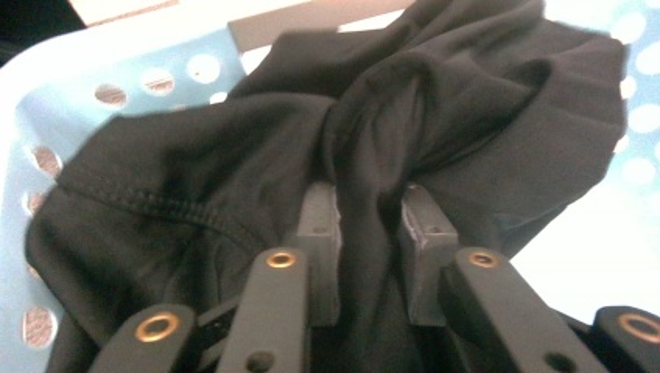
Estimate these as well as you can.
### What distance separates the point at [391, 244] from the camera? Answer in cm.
Roughly 9.5 cm

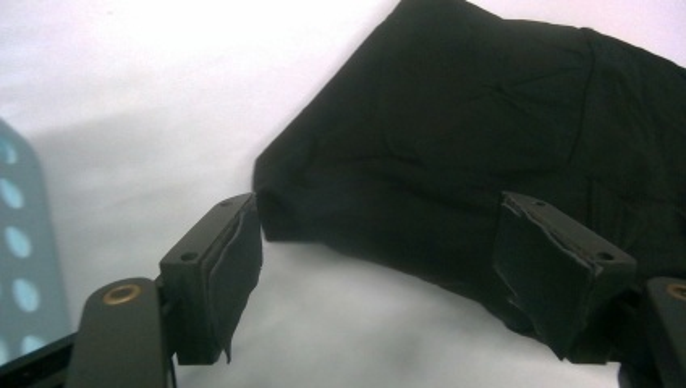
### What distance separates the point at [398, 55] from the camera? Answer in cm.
Roughly 17.9 cm

